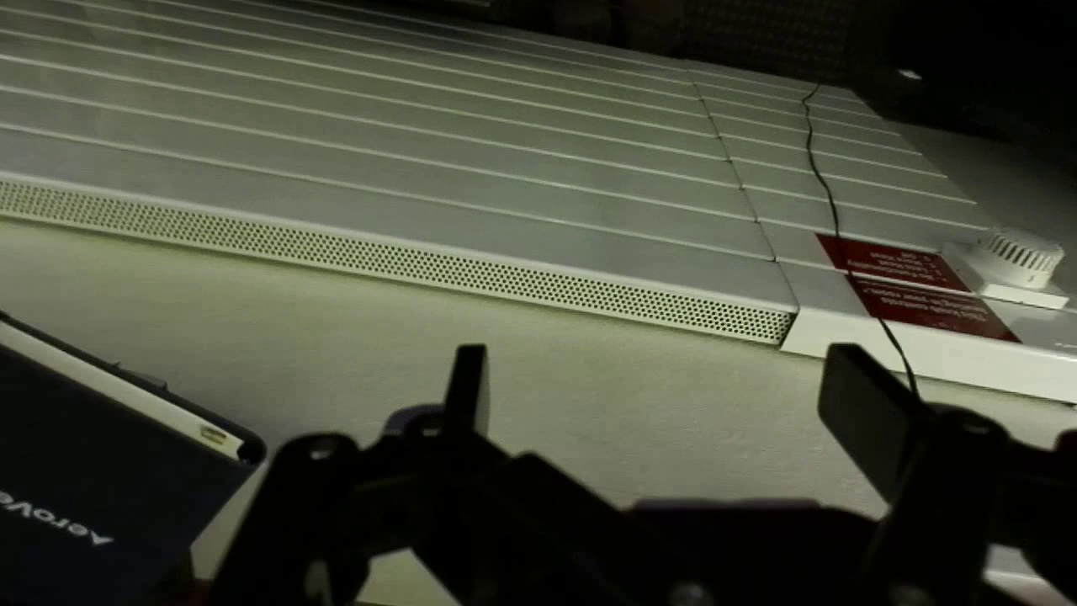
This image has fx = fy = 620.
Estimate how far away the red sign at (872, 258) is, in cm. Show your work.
True size ≈ 12.8 cm
Edges: (825, 250), (957, 274)
Size in pixels = √((957 - 825)² + (274 - 250)²) = 134 px
Distance = focal length × true size / size in pixels = 620 × 12.8 / 134 = 59.2 cm
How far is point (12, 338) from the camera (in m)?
0.25
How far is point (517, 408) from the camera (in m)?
0.42
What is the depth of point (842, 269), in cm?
55.2
